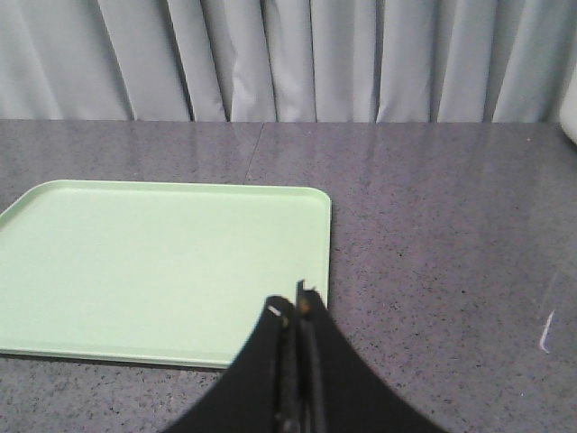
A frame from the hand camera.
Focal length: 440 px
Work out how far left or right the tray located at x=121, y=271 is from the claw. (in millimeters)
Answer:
166 mm to the left
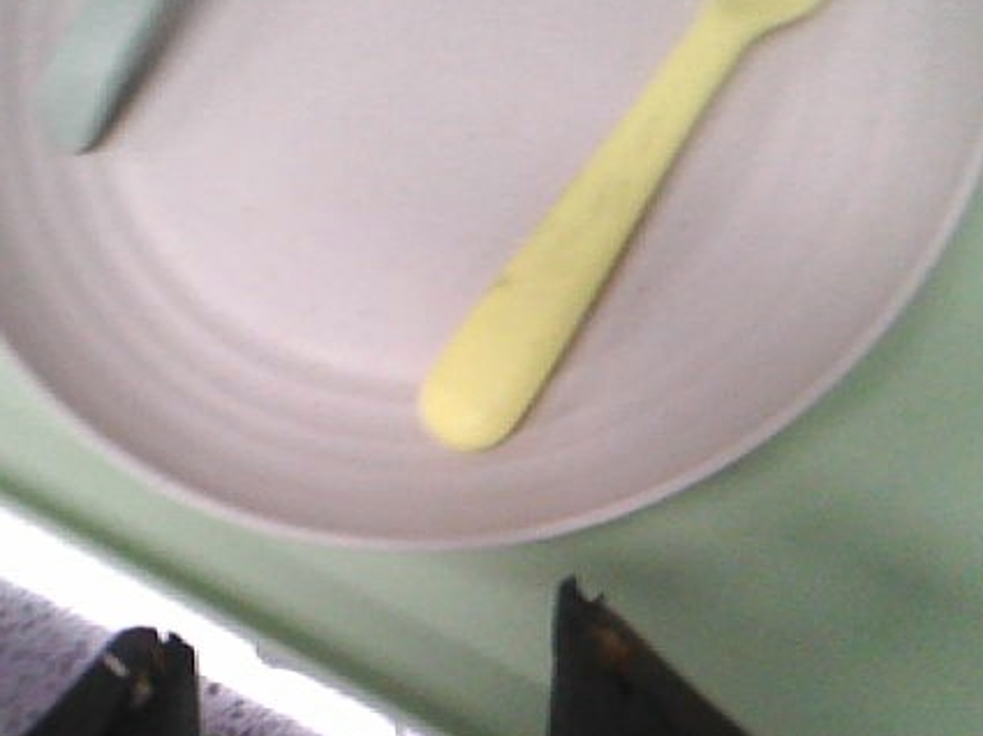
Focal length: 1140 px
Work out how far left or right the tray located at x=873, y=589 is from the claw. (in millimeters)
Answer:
107 mm to the right
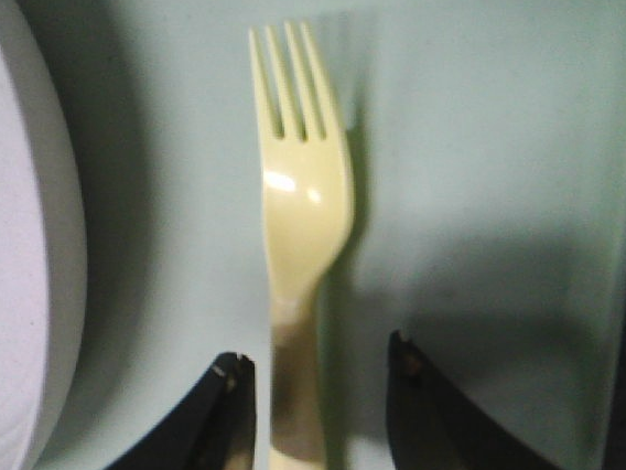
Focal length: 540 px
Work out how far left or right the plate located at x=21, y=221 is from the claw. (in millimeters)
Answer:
94 mm to the left
